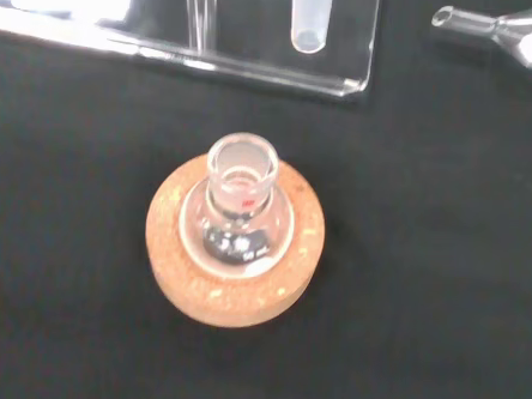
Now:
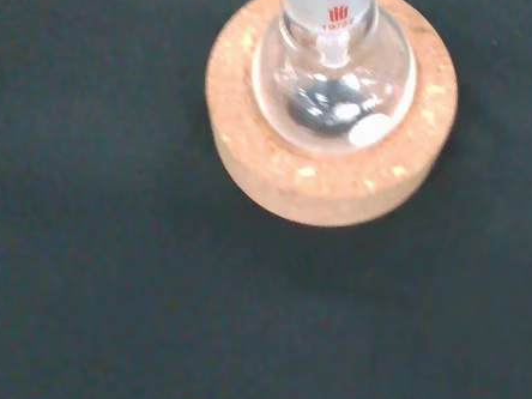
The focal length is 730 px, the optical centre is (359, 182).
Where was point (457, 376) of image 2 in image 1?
out of view
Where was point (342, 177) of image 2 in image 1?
[241, 296]
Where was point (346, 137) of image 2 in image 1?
[245, 268]
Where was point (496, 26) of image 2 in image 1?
[360, 176]
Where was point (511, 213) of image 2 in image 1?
[364, 316]
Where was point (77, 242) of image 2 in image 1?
[43, 341]
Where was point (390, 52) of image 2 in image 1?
[276, 211]
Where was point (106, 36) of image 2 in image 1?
[68, 182]
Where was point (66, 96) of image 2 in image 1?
[37, 229]
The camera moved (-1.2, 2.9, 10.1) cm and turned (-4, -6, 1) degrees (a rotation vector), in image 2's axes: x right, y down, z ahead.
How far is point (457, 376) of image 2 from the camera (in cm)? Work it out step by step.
In image 1: out of view, so can't triangulate
Depth ≈ 22.7 cm
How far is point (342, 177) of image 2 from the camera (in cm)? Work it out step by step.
In image 1: (241, 296)
Lens distortion: small
Without the rotation = (241, 296) rotated by (4, 6, -1) degrees = (321, 245)
Parallax in y = 245 - 177 = 68 px
Pixels from centre = 245 - 182 = 63 px
Depth = (focal length × move down - pixels from centre × move ahead) / parallax = (730 × 2.9 - 63 × 10.1) / 68 = (2117 - 636.3) / 68 = 1480.7 / 68 = 21.8 cm
